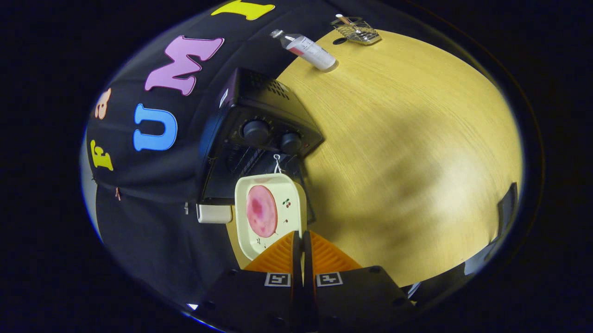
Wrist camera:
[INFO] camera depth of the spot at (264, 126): 19.6 cm
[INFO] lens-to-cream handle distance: 56.8 cm
